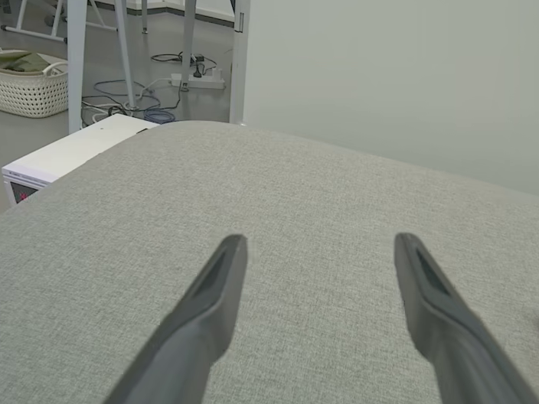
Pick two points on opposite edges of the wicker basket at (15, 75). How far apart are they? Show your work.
Physical size ≈ 21.4 cm
Opposite edges: (9, 113), (20, 50)
Size in pixels = √((20 − 9)² + (113 − 50)²) = 64 px
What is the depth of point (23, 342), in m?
0.21
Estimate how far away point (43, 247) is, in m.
0.28
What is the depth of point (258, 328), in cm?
23.9
